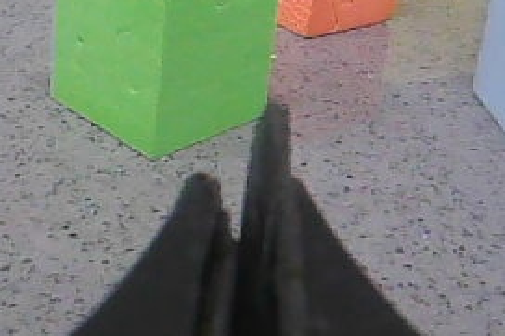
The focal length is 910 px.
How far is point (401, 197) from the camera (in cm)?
31.4
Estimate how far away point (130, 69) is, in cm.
31.6
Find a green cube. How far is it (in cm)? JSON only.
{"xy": [162, 41], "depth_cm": 30.2}
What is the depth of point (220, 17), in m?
0.319
